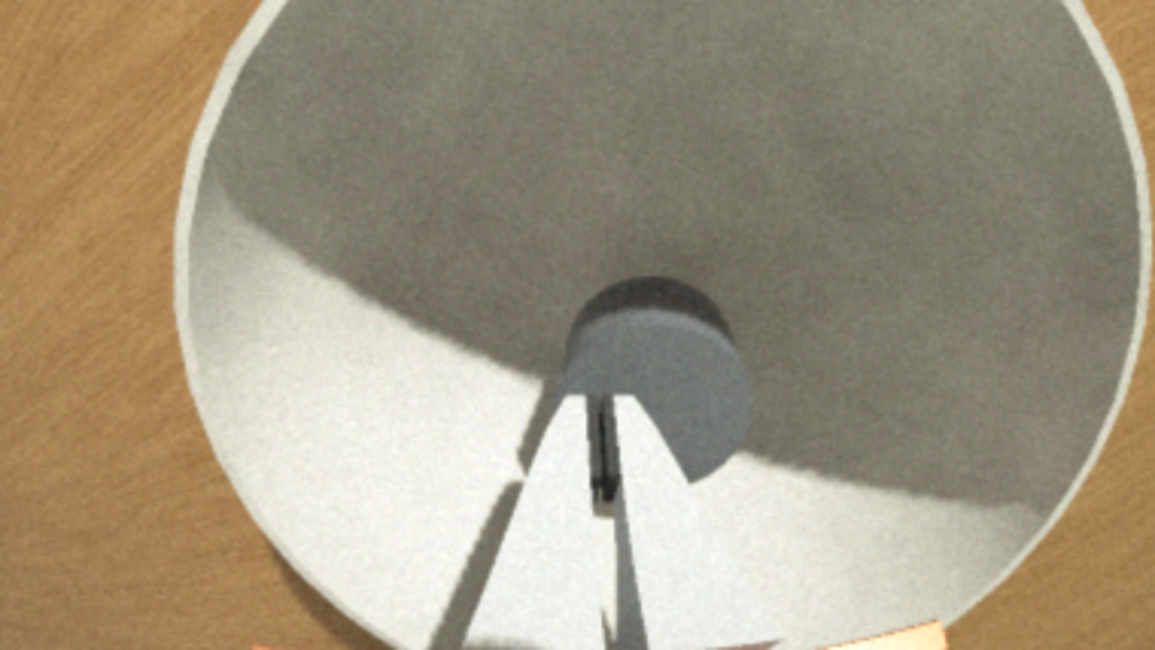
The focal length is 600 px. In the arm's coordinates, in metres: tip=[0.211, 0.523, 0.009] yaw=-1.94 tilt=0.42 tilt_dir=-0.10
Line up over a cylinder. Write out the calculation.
Cylinder: pixel (664, 366)
Spot straight below the gripper: (599, 387)
Offset right in the picture ≈ 0.013 m
Offset up in the picture ≈ 0.006 m
Picture right, in the arm's axes = (cos(yaw), sin(yaw)) = (cos(-1.94), sin(-1.94)) = (-0.361, -0.933)
Picture up, in the arm's axes = (-sin(yaw), cos(yaw)) = (0.933, -0.361)
Move = offset right × picture right + offset up × picture up = 0.013 × (-0.361, -0.933) + 0.006 × (0.933, -0.361) = (0.001, -0.014) m
Target = tip + move = (0.211, 0.523) + (0.001, -0.014) = (0.212, 0.509) m
Length of the move = √(0.001² + (-0.014)²) = 0.014 m
Lined up before moving (within 0.02 m)? 0.014 < 0.02, so yes
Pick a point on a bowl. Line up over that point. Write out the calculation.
Bowl: pixel (703, 135)
Spot straight below the gripper: (599, 387)
Offset right in the picture ≈ 0.021 m
Offset up in the picture ≈ 0.048 m
Picture right, in the arm's axes = (cos(yaw), sin(yaw)) = (cos(-1.94), sin(-1.94)) = (-0.361, -0.933)
Picture up, in the arm's axes = (-sin(yaw), cos(yaw)) = (0.933, -0.361)
Move = offset right × picture right + offset up × picture up = 0.021 × (-0.361, -0.933) + 0.048 × (0.933, -0.361) = (0.037, -0.037) m
Target = tip + move = (0.211, 0.523) + (0.037, -0.037) = (0.248, 0.486) m
Length of the move = √(0.037² + (-0.037)²) = 0.052 m
Lined up before moving (within 0.02 m)? 0.052 ≥ 0.02, so no
